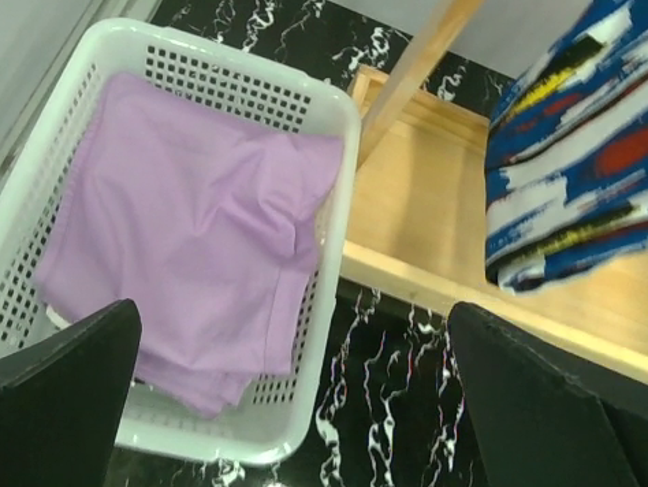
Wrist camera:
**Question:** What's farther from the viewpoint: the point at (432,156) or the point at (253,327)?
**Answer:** The point at (432,156).

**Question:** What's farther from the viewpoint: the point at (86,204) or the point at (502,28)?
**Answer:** The point at (502,28).

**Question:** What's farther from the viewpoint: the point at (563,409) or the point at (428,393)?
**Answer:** The point at (428,393).

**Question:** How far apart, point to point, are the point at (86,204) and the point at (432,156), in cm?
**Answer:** 39.9 cm.

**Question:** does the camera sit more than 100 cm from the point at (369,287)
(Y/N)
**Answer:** N.

